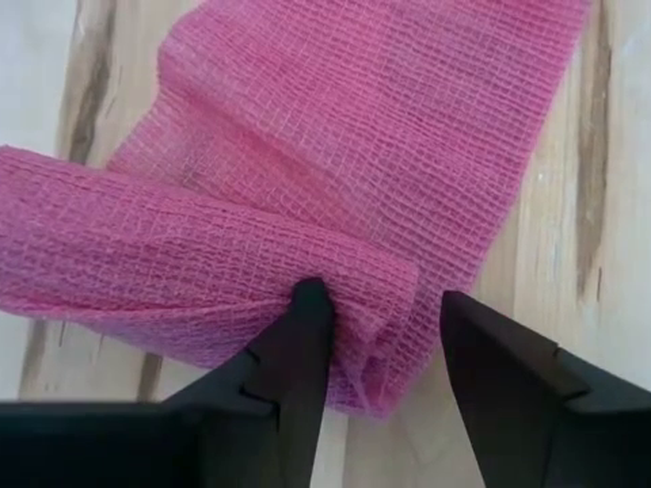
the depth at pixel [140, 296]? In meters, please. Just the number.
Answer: 0.109
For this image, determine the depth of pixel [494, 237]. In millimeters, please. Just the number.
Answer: 118
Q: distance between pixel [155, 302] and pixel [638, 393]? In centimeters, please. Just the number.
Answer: 9.9
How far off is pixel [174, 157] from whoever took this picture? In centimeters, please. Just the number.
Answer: 12.8
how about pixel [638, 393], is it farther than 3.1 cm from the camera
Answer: Yes
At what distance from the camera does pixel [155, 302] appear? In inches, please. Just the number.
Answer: 4.3
